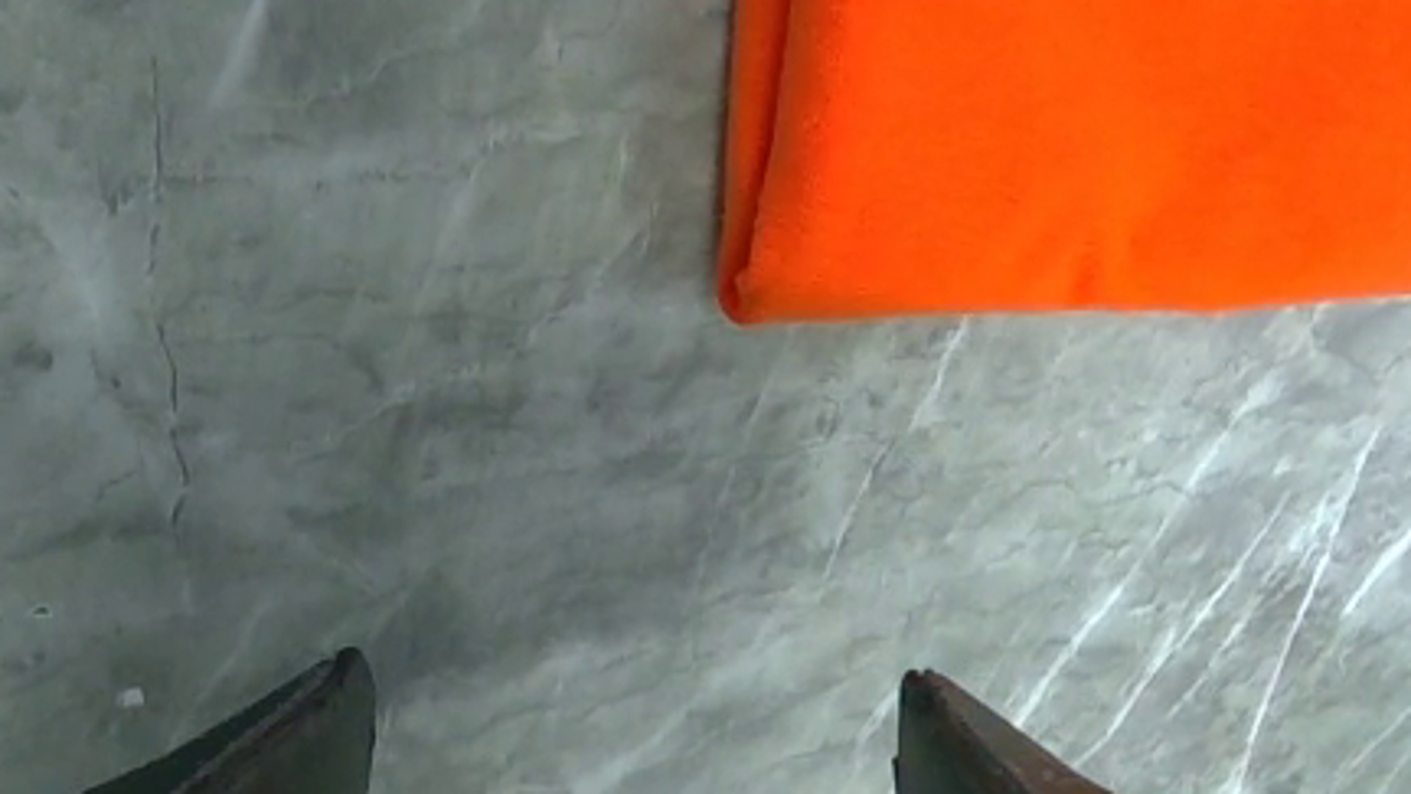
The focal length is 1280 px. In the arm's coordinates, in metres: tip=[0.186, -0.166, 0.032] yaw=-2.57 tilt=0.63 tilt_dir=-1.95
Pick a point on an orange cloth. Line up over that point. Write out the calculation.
Orange cloth: at (1154, 27)
Where the gripper would land: (538, 589)
Error right in the picture ≈ 0.079 m
Error up in the picture ≈ 0.066 m
Picture right, in the arm's axes = (cos(yaw), sin(yaw)) = (cos(-2.57), sin(-2.57)) = (-0.841, -0.541)
Picture up, in the arm's axes = (-sin(yaw), cos(yaw)) = (0.541, -0.841)
Move = error right × picture right + error up × picture up = 0.079 × (-0.841, -0.541) + 0.066 × (0.541, -0.841) = (-0.031, -0.098) m
Goal = tip + move = (0.186, -0.166) + (-0.031, -0.098) = (0.155, -0.264) m
Distance to move = √((-0.031)² + (-0.098)²) = 0.103 m
Lined up to begin with (within 0.02 m)? 0.103 ≥ 0.02, so no
